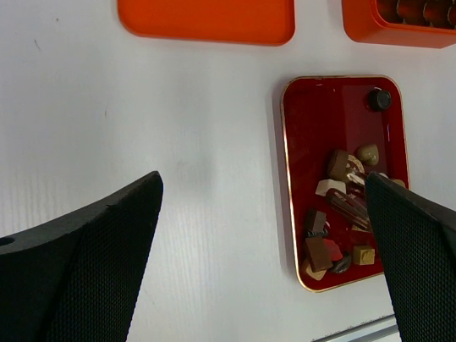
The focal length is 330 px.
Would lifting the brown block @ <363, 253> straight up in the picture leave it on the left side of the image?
No.
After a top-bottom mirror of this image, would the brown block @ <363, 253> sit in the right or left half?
Right.
